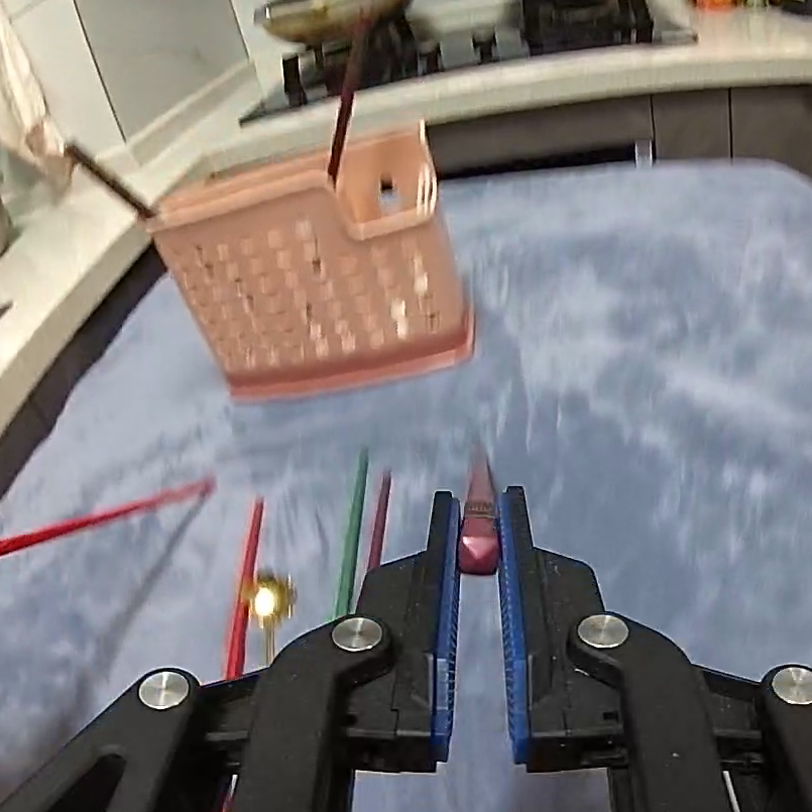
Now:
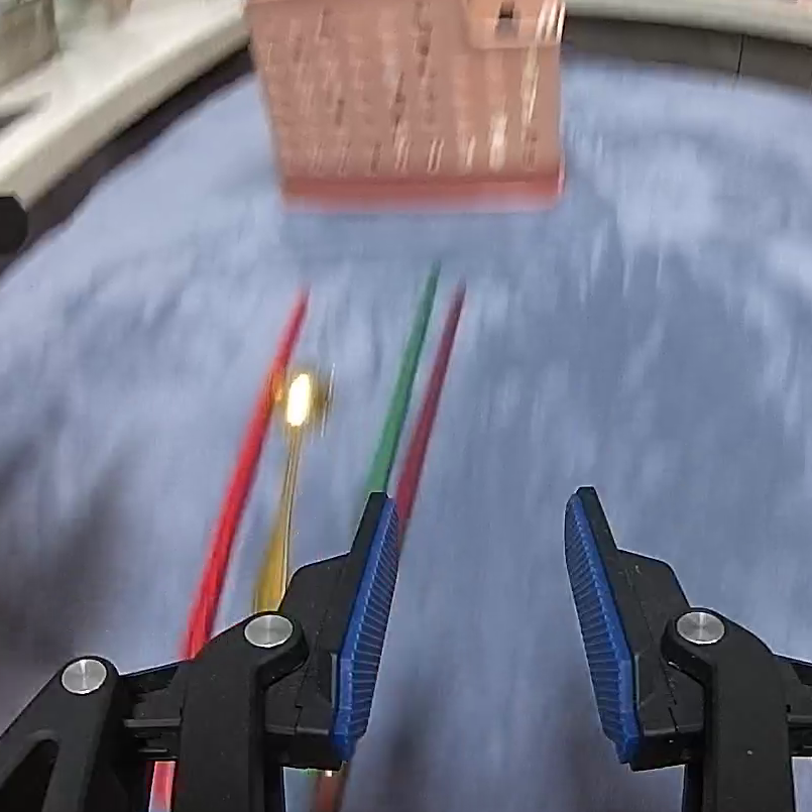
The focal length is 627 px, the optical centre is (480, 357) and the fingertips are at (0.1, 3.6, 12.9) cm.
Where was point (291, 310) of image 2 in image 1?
[249, 515]
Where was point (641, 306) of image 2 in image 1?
[543, 456]
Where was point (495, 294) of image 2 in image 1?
[416, 470]
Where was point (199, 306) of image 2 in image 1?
[175, 515]
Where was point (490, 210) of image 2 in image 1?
[408, 374]
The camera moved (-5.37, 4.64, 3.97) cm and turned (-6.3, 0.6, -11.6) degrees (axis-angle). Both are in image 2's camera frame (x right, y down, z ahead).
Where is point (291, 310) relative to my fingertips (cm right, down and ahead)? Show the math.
Same point in image 1: (249, 515)
Lens distortion: too large to triangulate
Depth ≈ 30.7 cm
Right of the camera ≈ -9.6 cm
Down from the camera ≈ -2.4 cm
From the fingertips = (right, down, depth) - fingertips = (-9.6, -2.4, 30.7) - (0.1, 3.6, 12.9) = (-9.7, -6.0, 17.8) cm
Between the fingers? no
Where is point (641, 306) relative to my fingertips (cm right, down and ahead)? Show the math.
Same point in image 1: (543, 456)
Lens distortion: small
Without the rotation = (543, 456) rotated by (6.3, -0.6, 11.6) degrees = (522, 396)
Disparity in x = 522 - 641 = -119 px
Pixels from centre = 522 - 480 = 42 px
Depth = (focal length × move right - pixels from centre × move ahead) / disparity = (627 × (-5.37) - 42 × 3.97) / (-119) = (-3366.99 - 166.74) / (-119) = -3533.73 / (-119) = 29.7 cm
Right of the camera ≈ 7.8 cm
Down from the camera ≈ -2.5 cm
From the fingertips = (right, down, depth) - fingertips = (7.8, -2.5, 29.7) - (0.1, 3.6, 12.9) = (7.7, -6.1, 16.8) cm
Between the fingers? no
